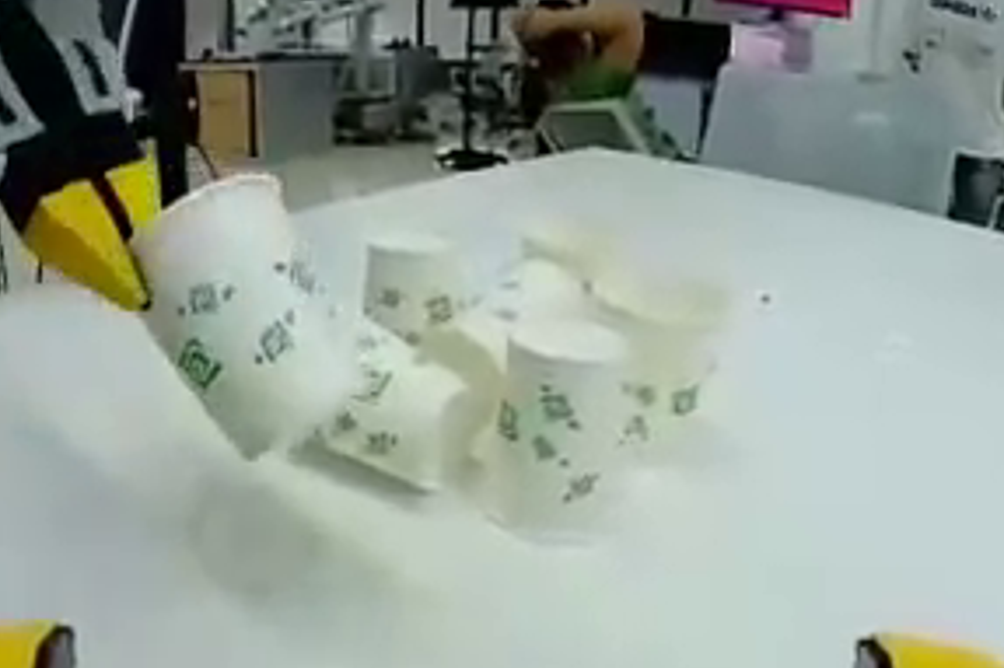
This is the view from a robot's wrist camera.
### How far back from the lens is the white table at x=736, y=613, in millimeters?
roughly 257 millimeters

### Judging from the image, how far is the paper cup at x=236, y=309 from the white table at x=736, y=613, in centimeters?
roughly 22.1 centimeters

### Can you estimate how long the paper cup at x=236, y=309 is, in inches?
roughly 3.5 inches

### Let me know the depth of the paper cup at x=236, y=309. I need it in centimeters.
roughly 22.9 centimeters

